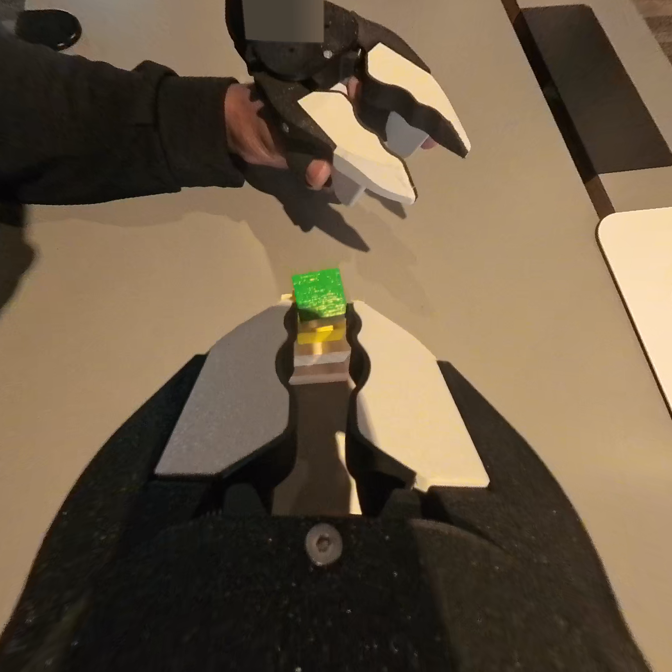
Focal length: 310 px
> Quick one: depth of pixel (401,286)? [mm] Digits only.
295
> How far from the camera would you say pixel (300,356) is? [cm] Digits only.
14.6
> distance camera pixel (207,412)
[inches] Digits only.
2.9
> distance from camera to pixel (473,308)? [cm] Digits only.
29.5
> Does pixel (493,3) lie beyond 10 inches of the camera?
yes
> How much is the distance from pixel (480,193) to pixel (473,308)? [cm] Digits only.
12.6
